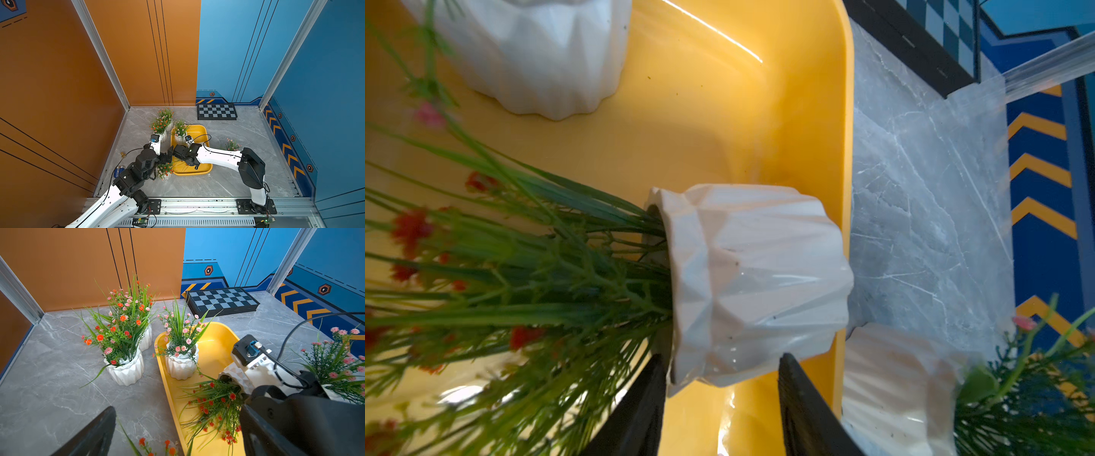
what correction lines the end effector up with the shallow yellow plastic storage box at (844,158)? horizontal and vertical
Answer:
7.3 cm to the right; 5.1 cm up
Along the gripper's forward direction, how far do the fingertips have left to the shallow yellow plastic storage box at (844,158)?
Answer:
approx. 9.4 cm
